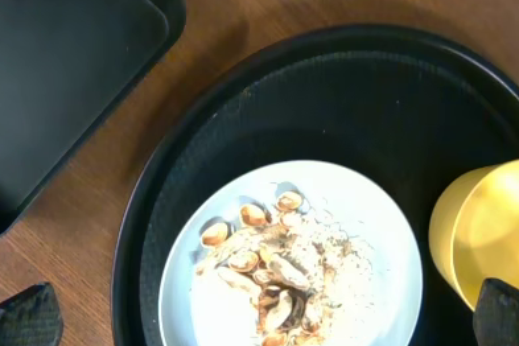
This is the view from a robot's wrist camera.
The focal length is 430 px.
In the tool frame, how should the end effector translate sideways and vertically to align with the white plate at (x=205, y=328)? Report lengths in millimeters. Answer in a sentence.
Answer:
To line the gripper up with the white plate at (x=205, y=328) in its own frame, it should move 46 mm to the left and 167 mm down.
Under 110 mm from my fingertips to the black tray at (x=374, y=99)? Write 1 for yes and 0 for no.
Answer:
0
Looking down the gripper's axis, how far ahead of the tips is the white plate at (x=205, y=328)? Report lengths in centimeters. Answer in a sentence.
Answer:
Only counting the approach direction, the white plate at (x=205, y=328) is forward of the fingertip plane by 14.1 cm.
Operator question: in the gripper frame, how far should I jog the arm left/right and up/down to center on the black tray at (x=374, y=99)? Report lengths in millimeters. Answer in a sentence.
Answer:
The alignment correction needed for the black tray at (x=374, y=99) in gripper coordinates is 76 mm to the right and 33 mm down.
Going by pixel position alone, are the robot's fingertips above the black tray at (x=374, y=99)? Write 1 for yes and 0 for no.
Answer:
0.
